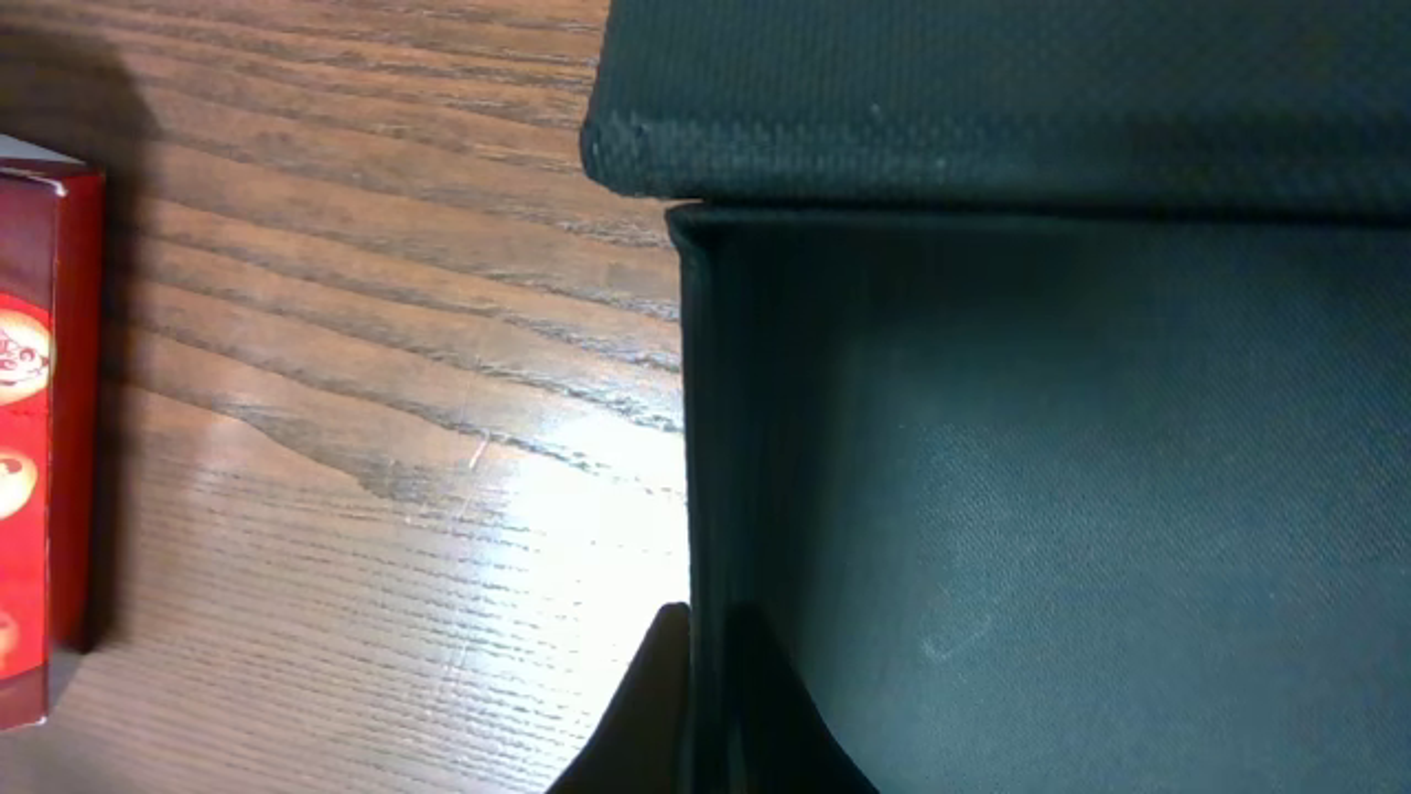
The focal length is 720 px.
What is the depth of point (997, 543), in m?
0.141
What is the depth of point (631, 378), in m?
0.150
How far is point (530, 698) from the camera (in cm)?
17.5
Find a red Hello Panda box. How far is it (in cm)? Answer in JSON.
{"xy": [40, 420], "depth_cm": 15.7}
